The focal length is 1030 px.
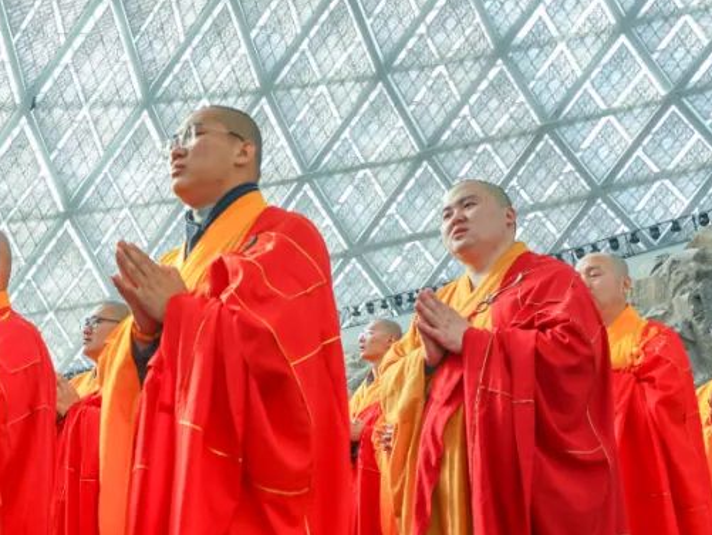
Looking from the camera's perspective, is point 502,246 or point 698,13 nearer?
point 502,246

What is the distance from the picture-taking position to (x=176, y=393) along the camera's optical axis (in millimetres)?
3470

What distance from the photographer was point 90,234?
30.1 m

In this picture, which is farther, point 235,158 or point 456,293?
point 456,293

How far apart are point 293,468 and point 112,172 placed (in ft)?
91.7

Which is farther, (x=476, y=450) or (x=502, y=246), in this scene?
(x=502, y=246)

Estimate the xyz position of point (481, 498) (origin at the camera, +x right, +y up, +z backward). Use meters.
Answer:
(0.50, -0.94, -4.21)

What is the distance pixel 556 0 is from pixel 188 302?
39336mm

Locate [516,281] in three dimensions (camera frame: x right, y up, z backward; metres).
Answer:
(0.75, -0.07, -4.94)

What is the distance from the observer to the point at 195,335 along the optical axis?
347 cm

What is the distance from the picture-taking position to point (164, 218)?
105 ft

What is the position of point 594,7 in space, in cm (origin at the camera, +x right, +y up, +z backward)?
(905, 992, -4072)

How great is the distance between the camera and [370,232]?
39.3 meters

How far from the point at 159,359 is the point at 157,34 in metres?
27.8

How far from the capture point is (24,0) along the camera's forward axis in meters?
25.5

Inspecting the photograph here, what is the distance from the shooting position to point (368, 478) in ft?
29.8

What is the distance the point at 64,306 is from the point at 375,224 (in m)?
13.6

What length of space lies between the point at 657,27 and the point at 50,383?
39079 mm

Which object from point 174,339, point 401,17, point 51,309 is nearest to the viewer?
point 174,339

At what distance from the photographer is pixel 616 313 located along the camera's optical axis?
260 inches

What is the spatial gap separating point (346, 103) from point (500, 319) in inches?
1311

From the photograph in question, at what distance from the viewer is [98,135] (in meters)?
29.6

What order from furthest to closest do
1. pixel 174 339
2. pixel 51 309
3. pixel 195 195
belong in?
pixel 51 309 > pixel 195 195 > pixel 174 339
